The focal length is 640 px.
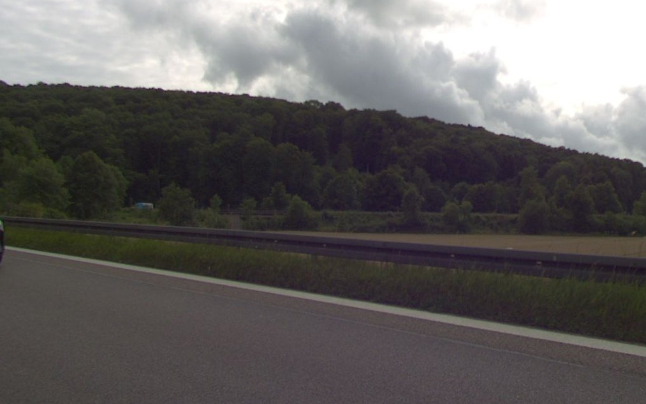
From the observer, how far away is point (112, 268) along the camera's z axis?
44.9ft

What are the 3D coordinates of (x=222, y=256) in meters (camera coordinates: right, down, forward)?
(-1.72, 0.92, 11.77)

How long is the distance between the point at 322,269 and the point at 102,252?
24.3 ft

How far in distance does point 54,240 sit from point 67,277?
19.0 feet

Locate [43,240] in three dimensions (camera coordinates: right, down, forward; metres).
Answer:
(-7.27, 0.95, 18.41)

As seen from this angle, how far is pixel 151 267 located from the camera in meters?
13.3

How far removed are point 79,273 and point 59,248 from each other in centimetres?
480

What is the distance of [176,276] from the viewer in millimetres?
11979

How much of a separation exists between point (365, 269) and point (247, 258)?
8.68ft

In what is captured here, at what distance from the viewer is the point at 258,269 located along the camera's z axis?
1073cm

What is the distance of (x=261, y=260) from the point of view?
10740 millimetres

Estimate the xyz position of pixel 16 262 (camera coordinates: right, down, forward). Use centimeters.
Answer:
(-669, 127, 1558)

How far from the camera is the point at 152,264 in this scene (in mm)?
13442

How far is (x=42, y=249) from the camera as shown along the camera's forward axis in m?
18.0

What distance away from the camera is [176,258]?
504 inches

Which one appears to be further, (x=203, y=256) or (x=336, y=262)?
(x=203, y=256)

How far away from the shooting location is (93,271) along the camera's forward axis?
13.3m

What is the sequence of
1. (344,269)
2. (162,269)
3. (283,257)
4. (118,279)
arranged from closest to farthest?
(344,269) → (283,257) → (118,279) → (162,269)

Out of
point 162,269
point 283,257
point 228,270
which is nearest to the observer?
point 283,257

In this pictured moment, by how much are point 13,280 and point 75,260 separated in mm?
3367

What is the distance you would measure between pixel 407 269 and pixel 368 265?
0.89 meters

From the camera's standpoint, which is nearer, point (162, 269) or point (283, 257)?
point (283, 257)
